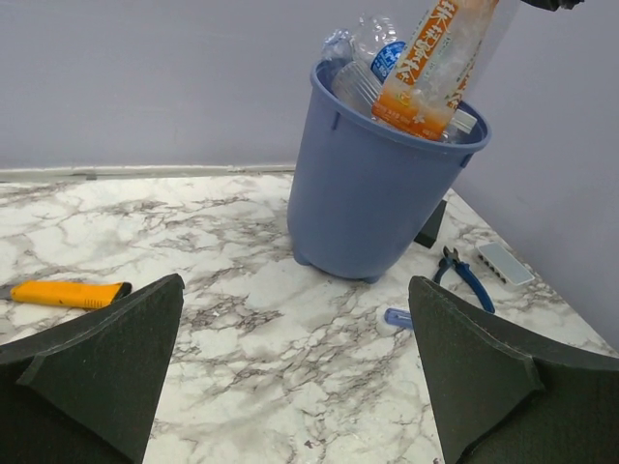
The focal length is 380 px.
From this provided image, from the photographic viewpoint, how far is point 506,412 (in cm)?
7.6

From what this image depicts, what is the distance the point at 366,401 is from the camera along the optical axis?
0.466m

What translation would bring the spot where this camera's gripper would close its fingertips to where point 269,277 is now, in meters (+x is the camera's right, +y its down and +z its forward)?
(-0.058, 0.043, 0.421)

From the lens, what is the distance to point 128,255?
53.1 cm

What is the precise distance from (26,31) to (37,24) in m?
0.017

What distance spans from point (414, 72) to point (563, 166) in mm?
522

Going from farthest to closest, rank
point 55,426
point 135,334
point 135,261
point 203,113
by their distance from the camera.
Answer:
1. point 203,113
2. point 135,261
3. point 135,334
4. point 55,426

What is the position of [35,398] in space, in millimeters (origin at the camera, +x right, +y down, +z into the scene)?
(-52, 30, 70)

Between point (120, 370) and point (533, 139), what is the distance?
0.885m

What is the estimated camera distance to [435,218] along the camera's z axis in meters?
0.768

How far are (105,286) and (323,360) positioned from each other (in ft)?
0.941

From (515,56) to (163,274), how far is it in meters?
0.817

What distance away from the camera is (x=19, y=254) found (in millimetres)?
485

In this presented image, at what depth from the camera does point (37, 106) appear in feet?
1.829

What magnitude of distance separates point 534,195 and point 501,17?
37.6cm

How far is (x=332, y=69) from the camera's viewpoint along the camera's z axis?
50.8 cm

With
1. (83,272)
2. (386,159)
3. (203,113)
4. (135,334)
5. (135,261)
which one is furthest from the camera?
(203,113)

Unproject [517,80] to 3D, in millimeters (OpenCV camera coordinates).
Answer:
(437, -332, 798)

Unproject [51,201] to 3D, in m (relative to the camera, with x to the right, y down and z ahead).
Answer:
(-0.393, -0.053, 0.565)

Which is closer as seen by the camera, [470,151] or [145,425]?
[145,425]

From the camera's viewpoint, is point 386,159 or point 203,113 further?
point 203,113

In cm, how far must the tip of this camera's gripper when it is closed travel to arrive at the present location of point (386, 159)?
30.9

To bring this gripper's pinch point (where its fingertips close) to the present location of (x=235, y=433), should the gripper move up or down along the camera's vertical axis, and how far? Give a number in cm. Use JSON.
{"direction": "down", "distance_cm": 19.1}

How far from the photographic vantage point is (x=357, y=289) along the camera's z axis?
60.1 cm

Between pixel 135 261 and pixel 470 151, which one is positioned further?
pixel 135 261

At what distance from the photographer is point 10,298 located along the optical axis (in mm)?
438

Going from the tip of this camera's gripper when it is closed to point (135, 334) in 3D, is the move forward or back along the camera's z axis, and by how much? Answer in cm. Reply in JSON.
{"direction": "back", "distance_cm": 4.0}
